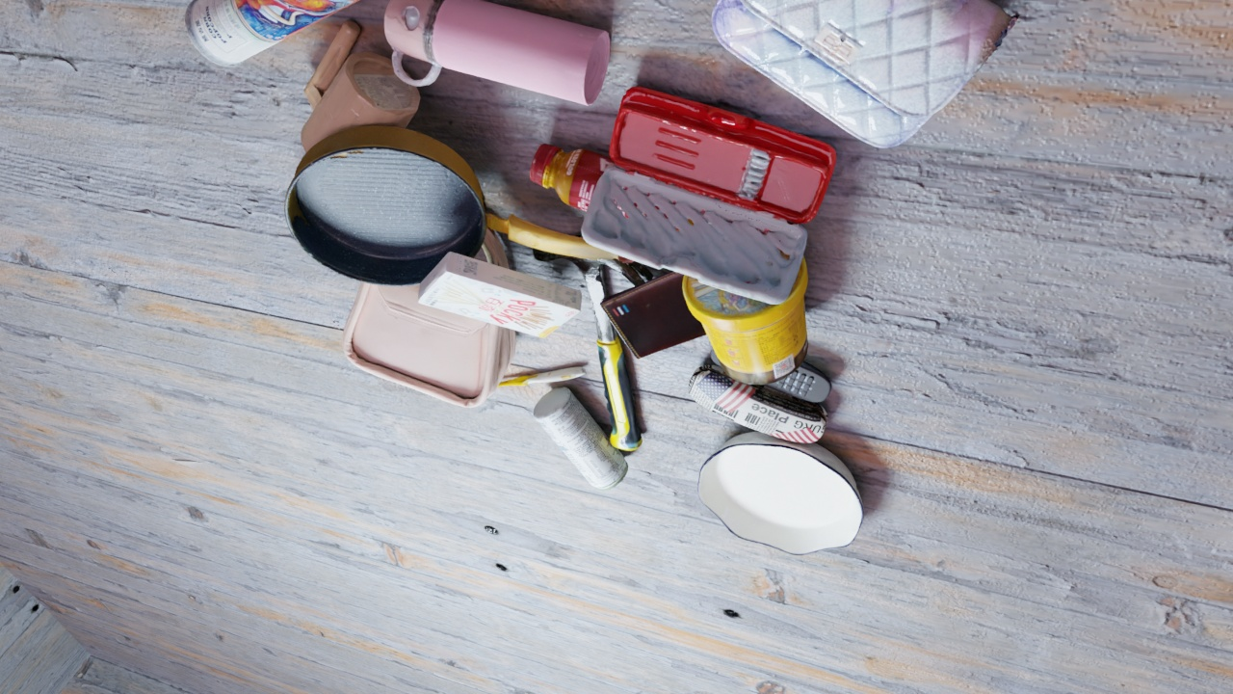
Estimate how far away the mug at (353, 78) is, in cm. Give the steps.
Opposite edges: (353, 21), (305, 151)
Real size ≈ 13.9 cm
Size in pixels = sqrt((353 - 305)^2 + (151 - 21)^2) = 139 px
Focal length ≈ 880 px
Depth = focal length * real size / size in pixels = 880 * 13.9 / 139 = 88.0 cm
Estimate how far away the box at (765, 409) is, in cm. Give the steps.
Opposite edges: (689, 382), (824, 431)
Real size ≈ 16.5 cm
Size in pixels = sqrt((824 - 689)^2 + (431 - 382)^2) = 144 px
Depth = focal length * real size / size in pixels = 880 * 16.5 / 144 = 100.8 cm
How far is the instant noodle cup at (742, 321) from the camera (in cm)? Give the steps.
Opposite edges: (681, 286), (807, 286)
Real size ≈ 12.5 cm
Size in pixels = 807 - 681 = 126 px
Depth = focal length * real size / size in pixels = 880 * 12.5 / 126 = 87.3 cm
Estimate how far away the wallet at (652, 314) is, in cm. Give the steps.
Opposite edges: (603, 309), (683, 277)
Real size ≈ 9.1 cm
Size in pixels = sqrt((683 - 603)^2 + (309 - 277)^2) = 86 px
Depth = focal length * real size / size in pixels = 880 * 9.1 / 86 = 93.1 cm
